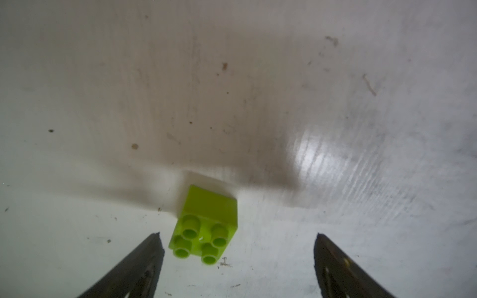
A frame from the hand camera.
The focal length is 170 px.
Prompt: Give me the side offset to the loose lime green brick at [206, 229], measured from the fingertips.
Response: Left by 1.7 centimeters.

